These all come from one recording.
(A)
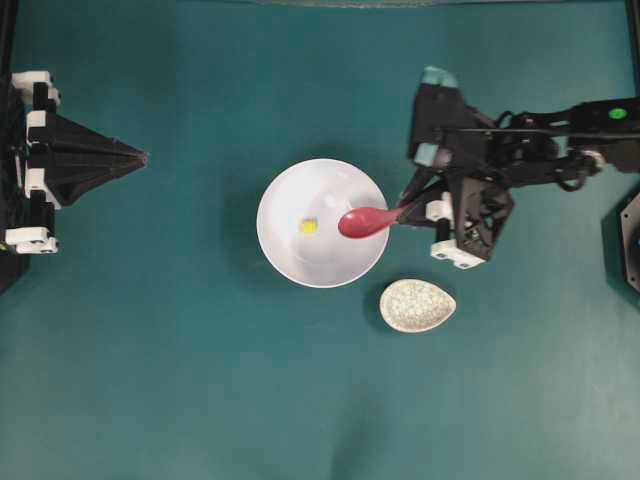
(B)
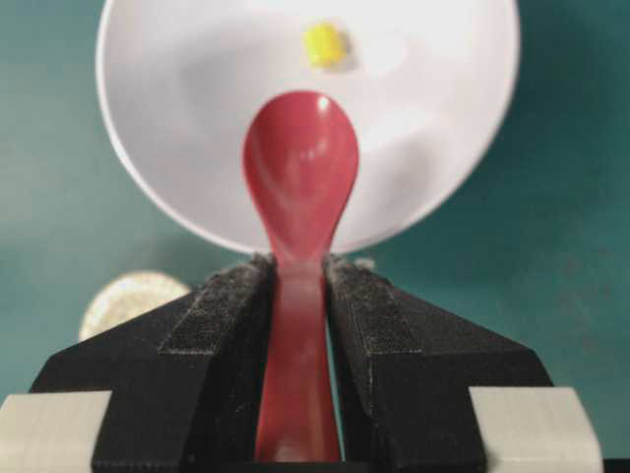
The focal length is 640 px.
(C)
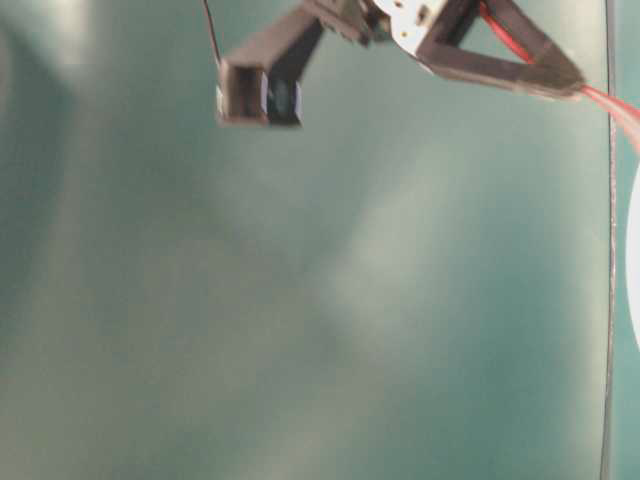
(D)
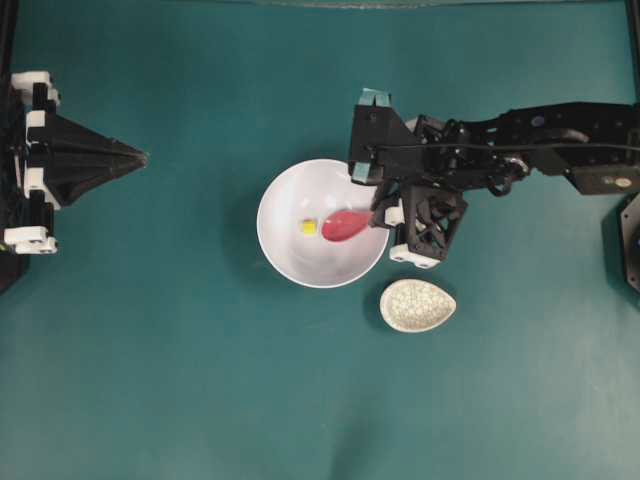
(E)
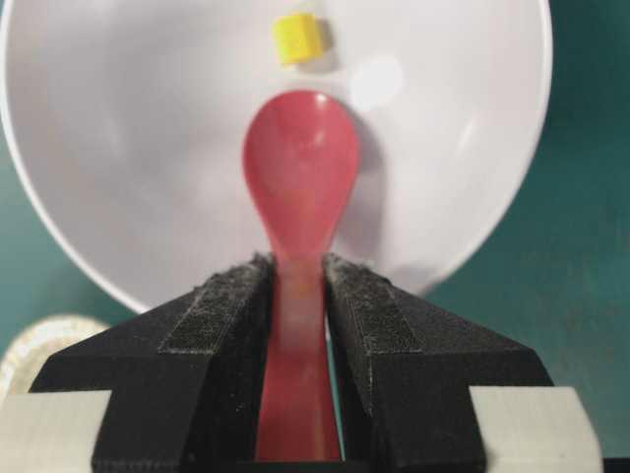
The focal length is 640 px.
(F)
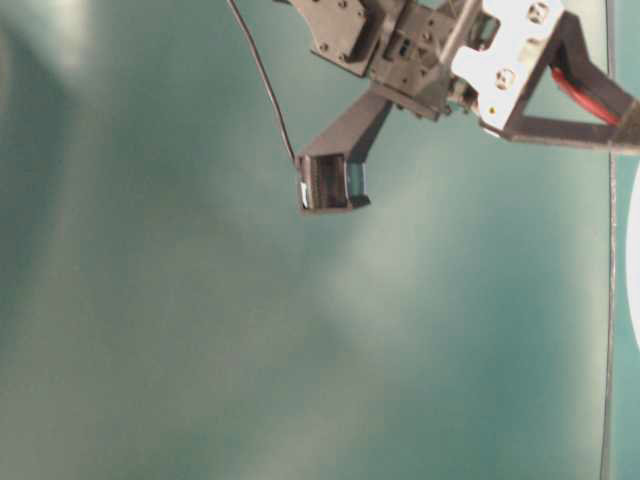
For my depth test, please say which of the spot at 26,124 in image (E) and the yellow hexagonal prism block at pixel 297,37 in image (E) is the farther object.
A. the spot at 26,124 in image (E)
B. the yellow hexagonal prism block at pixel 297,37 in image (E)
B
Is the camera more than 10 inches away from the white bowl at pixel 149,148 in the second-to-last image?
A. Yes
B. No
B
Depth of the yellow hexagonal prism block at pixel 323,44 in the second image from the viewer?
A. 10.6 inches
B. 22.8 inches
A
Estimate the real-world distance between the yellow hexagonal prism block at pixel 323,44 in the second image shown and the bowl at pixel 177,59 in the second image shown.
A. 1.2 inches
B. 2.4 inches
B
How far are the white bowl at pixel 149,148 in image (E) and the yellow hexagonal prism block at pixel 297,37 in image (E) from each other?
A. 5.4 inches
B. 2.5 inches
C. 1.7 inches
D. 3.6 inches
B
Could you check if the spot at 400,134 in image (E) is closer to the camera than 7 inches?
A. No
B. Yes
A
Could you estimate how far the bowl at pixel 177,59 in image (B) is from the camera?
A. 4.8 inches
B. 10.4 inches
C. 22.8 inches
B
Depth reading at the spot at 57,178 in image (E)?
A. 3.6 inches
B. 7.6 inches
B
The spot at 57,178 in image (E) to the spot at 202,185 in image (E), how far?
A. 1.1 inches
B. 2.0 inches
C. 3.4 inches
B
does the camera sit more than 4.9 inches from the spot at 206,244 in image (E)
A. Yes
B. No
A
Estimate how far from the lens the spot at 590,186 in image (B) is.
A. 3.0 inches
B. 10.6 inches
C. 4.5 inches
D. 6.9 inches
B
